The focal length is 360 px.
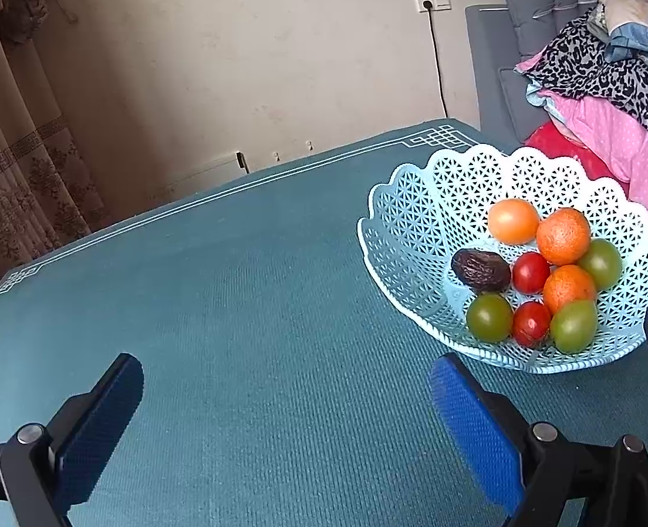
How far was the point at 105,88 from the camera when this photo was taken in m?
1.036

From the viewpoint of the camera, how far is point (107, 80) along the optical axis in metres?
1.022

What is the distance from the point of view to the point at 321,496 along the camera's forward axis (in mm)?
160

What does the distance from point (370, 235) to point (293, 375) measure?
0.101 m

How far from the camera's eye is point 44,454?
0.055 m

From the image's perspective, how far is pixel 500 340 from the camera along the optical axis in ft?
0.634

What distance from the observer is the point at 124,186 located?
1267mm

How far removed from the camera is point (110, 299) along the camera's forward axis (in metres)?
0.322

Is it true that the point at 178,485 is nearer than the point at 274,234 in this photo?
Yes

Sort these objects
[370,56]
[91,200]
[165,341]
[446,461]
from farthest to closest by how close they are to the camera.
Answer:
[370,56], [91,200], [165,341], [446,461]

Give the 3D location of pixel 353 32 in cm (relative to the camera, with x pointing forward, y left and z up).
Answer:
(119.9, -13.9, 89.5)

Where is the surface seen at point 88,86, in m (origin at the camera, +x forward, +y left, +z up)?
(1.005, 0.847, 0.657)

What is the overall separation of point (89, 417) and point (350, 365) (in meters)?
0.172

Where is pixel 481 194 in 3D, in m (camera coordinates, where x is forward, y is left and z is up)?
(0.288, -0.137, 0.058)

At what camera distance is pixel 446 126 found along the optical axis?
0.482 meters

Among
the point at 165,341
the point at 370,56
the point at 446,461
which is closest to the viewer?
the point at 446,461

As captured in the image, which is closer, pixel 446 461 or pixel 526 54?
pixel 446 461

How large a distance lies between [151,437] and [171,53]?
4.241 ft

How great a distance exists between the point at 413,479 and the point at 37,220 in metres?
1.021

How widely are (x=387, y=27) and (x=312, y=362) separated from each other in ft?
4.725

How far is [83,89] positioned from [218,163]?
0.625 m

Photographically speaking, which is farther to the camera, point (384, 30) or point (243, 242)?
point (384, 30)

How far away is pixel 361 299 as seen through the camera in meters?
0.264
